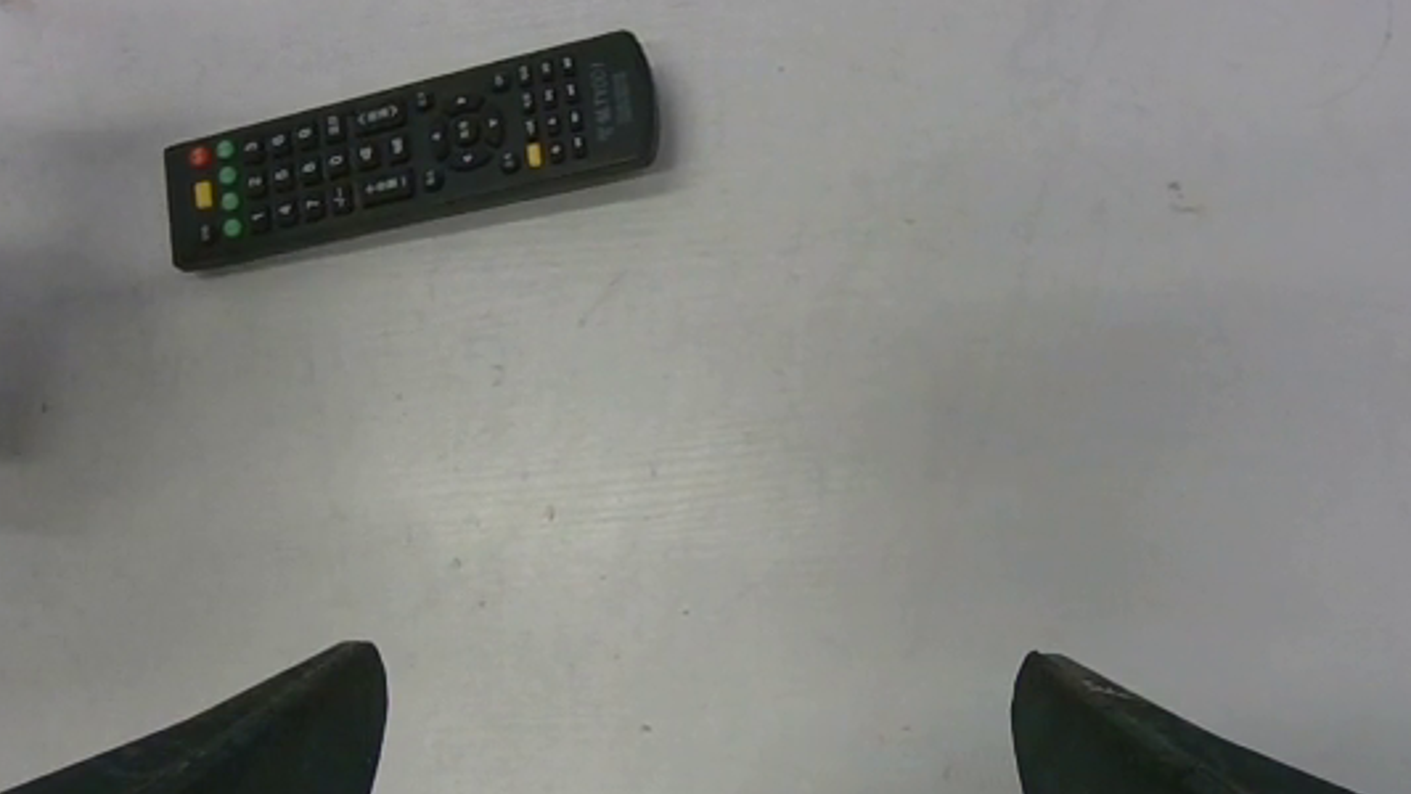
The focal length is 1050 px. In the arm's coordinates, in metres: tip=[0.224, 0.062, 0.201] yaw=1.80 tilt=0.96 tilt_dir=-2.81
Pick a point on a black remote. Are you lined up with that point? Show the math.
Black remote: pixel (546, 123)
Spot straight below the gripper: (790, 644)
Offset right in the image ≈ -0.079 m
Offset up in the image ≈ 0.172 m
Image right, in the arm's axes = (cos(yaw), sin(yaw)) = (cos(1.80), sin(1.80)) = (-0.227, 0.974)
Image up, in the arm's axes = (-sin(yaw), cos(yaw)) = (-0.974, -0.227)
Move = offset right · image right + offset up · image up = -0.079 · (-0.227, 0.974) + 0.172 · (-0.974, -0.227) = (-0.150, -0.116) m
Goal = tip + move = (0.224, 0.062) + (-0.150, -0.116) = (0.074, -0.054) m
Distance to move = √((-0.150)² + (-0.116)²) = 0.190 m
Lined up (within 0.02 m)? 0.190 ≥ 0.02, so no
